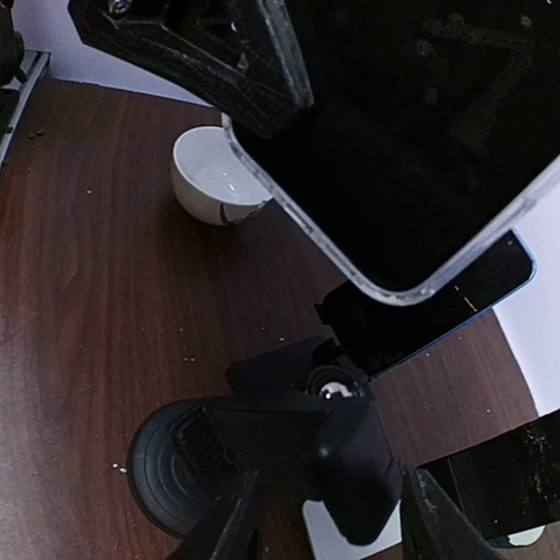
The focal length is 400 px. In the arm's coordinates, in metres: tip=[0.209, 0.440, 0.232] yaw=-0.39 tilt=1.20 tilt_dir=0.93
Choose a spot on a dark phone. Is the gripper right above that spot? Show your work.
Dark phone: pixel (547, 471)
Spot straight below the gripper: (172, 525)
Error right in the image ≈ 0.185 m
Error up in the image ≈ 0.021 m
Image right, in the arm's axes = (cos(yaw), sin(yaw)) = (cos(-0.39), sin(-0.39)) = (0.925, -0.380)
Image up, in the arm's axes = (-sin(yaw), cos(yaw)) = (0.380, 0.925)
Move = error right × image right + error up × image up = 0.185 × (0.925, -0.380) + 0.021 × (0.380, 0.925) = (0.179, -0.051) m
Target = tip + move = (0.209, 0.440) + (0.179, -0.051) = (0.388, 0.389) m
Length of the move = √(0.179² + (-0.051)²) = 0.186 m
Lined up (within 0.02 m)? 0.186 ≥ 0.02, so no
